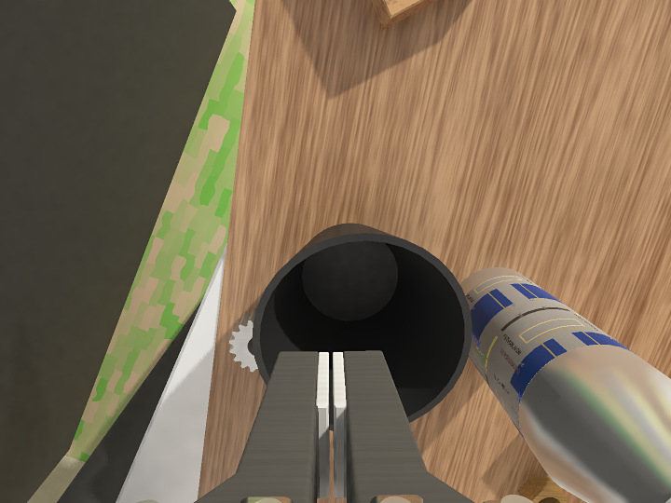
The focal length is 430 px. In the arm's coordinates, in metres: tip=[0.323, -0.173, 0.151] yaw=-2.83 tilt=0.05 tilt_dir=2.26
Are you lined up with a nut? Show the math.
Nut: at (542, 490)
Where the gripper would land: (325, 244)
Error right in the picture ≈ 0.141 m
Error up in the picture ≈ -0.165 m
Picture right, in the arm's axes = (cos(yaw), sin(yaw)) = (cos(-2.83), sin(-2.83)) = (-0.952, -0.307)
Picture up, in the arm's axes = (-sin(yaw), cos(yaw)) = (0.307, -0.952)
Move = error right · picture right + error up · picture up = 0.141 · (-0.952, -0.307) + (-0.165) · (0.307, -0.952) = (-0.185, 0.114) m
New position = tip + move = (0.323, -0.173) + (-0.185, 0.114) = (0.138, -0.059) m
Distance to move = √((-0.185)² + 0.114²) = 0.217 m
Lined up (within 0.02 m)? 0.217 ≥ 0.02, so no
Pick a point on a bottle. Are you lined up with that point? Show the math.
Bottle: at (571, 391)
Where the gripper would land: (325, 244)
Error right in the picture ≈ 0.082 m
Error up in the picture ≈ -0.023 m
Picture right, in the arm's axes = (cos(yaw), sin(yaw)) = (cos(-2.83), sin(-2.83)) = (-0.952, -0.307)
Picture up, in the arm's axes = (-sin(yaw), cos(yaw)) = (0.307, -0.952)
Move = error right · picture right + error up · picture up = 0.082 · (-0.952, -0.307) + (-0.023) · (0.307, -0.952) = (-0.085, -0.003) m
New position = tip + move = (0.323, -0.173) + (-0.085, -0.003) = (0.238, -0.176) m
Distance to move = √((-0.085)² + (-0.003)²) = 0.085 m
Lined up (within 0.02 m)? 0.085 ≥ 0.02, so no
